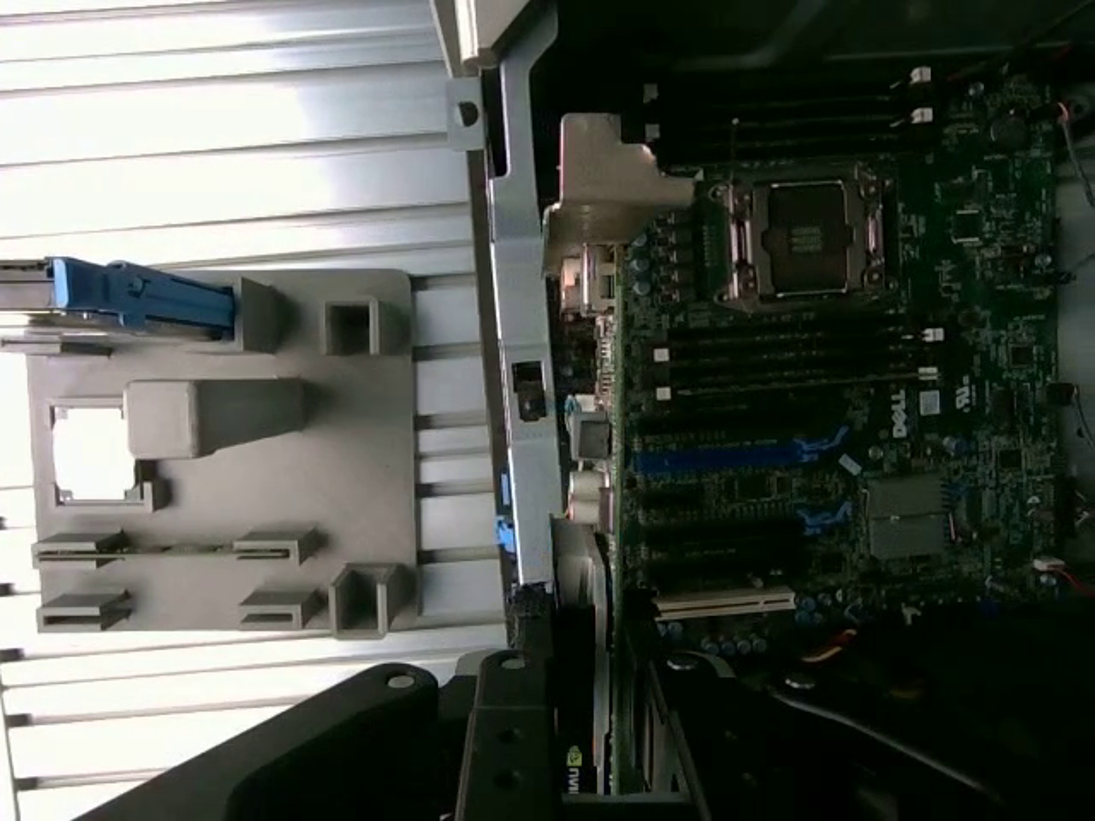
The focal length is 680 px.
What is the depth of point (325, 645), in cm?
40.3
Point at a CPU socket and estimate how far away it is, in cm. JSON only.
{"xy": [804, 223], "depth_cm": 36.3}
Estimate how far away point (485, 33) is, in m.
0.216
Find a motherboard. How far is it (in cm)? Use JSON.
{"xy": [830, 334], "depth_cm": 36.9}
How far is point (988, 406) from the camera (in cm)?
37.6
